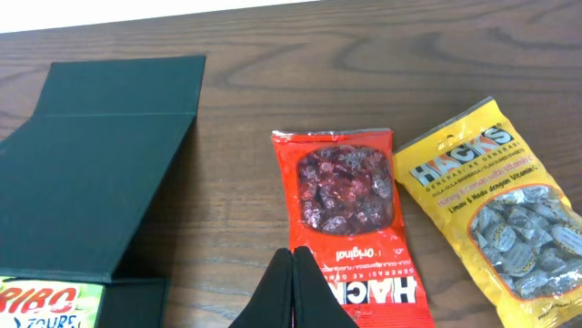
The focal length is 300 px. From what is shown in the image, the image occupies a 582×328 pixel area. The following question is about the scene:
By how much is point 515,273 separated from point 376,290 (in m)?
0.100

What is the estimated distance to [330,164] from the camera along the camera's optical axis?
0.255 metres

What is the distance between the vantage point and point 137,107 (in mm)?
328

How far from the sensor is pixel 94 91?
1.122 ft

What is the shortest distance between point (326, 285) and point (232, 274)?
0.693 feet

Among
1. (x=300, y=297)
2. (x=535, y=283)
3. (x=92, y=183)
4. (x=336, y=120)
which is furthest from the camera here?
(x=336, y=120)

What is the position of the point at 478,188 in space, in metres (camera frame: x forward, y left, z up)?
(0.236, -0.154, -0.020)

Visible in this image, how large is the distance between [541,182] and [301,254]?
246mm

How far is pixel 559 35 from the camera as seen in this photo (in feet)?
0.996

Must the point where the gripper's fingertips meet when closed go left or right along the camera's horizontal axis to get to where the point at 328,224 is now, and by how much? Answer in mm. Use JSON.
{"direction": "right", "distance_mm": 33}

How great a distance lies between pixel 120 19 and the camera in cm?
38.0

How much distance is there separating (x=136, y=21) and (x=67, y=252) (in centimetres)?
30.0

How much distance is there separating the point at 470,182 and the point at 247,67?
0.812 ft

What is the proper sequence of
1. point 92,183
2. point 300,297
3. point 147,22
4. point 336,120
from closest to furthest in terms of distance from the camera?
point 300,297, point 92,183, point 336,120, point 147,22

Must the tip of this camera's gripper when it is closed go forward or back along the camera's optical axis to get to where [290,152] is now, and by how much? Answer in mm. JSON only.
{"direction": "forward", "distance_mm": 167}

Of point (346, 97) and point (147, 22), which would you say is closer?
point (346, 97)

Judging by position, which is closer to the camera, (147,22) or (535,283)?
(535,283)

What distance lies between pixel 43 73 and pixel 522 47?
0.549 m

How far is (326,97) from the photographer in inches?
12.13

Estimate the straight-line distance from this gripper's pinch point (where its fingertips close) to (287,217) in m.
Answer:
0.176

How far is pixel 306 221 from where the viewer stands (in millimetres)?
238

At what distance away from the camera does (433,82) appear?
30.1 cm

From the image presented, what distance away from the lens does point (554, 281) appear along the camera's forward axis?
21.1 centimetres

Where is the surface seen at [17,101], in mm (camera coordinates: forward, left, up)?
(350, 324, 73)

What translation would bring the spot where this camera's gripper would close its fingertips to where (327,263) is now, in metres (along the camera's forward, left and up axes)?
(0.133, -0.031, -0.043)

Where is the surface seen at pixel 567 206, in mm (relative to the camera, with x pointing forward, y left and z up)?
(228, -218, -34)
